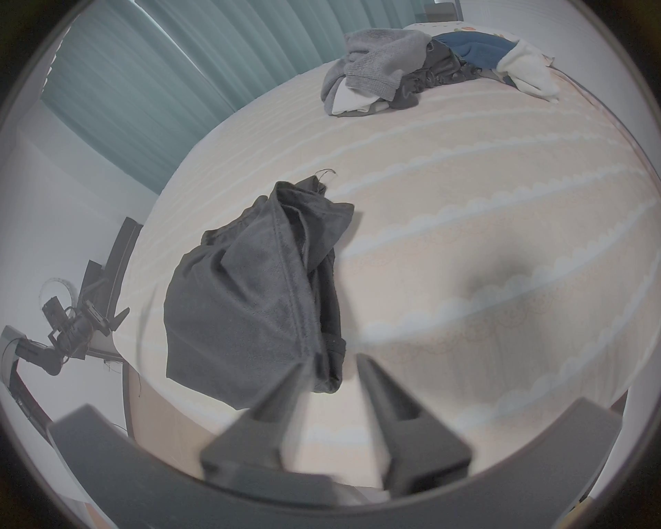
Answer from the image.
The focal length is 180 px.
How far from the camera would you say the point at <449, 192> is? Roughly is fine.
0.14 metres
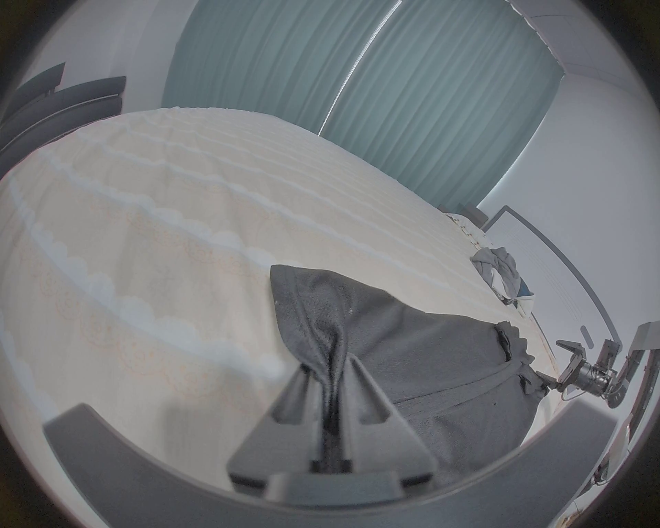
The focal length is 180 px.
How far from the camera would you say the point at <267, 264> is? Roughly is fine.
0.13 metres
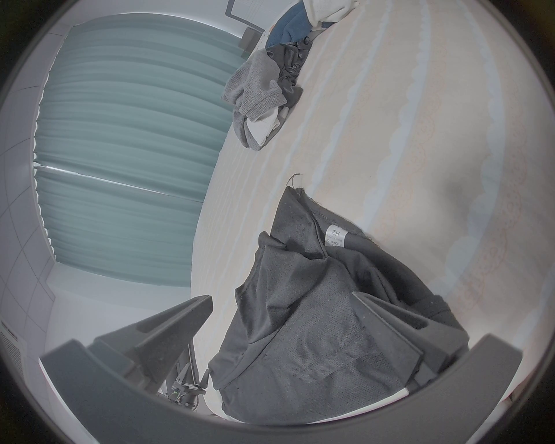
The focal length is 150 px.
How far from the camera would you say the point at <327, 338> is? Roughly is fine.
0.10 metres
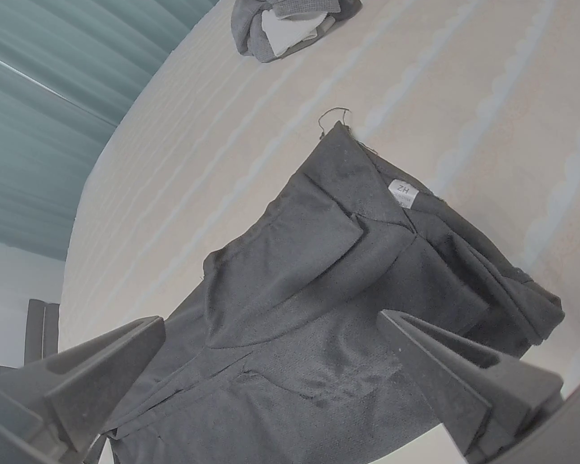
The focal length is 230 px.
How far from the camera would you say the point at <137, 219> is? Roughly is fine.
0.39 metres
